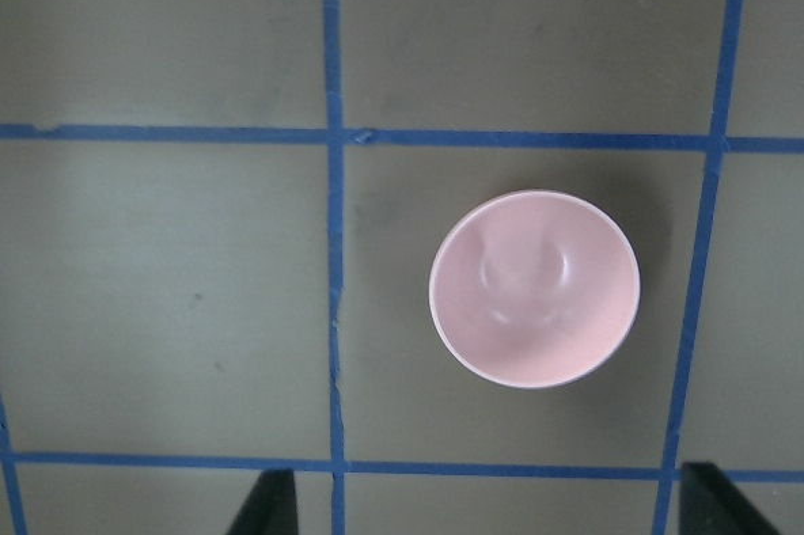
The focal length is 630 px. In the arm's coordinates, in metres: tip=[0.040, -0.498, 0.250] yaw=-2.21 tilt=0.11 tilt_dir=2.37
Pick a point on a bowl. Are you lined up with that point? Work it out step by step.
Bowl: pixel (535, 276)
Spot straight below the gripper: (464, 265)
Error right in the image ≈ 0.047 m
Error up in the image ≈ -0.011 m
Image right, in the arm's axes = (cos(yaw), sin(yaw)) = (cos(-2.21), sin(-2.21)) = (-0.597, -0.803)
Image up, in the arm's axes = (-sin(yaw), cos(yaw)) = (0.803, -0.597)
Move = error right * image right + error up * image up = 0.047 * (-0.597, -0.803) + (-0.011) * (0.803, -0.597) = (-0.037, -0.031) m
New position = tip + move = (0.040, -0.498) + (-0.037, -0.031) = (0.003, -0.529) m
Distance to move = sqrt((-0.037)^2 + (-0.031)^2) = 0.048 m
Lined up (within 0.02 m)? 0.048 >= 0.02, so no
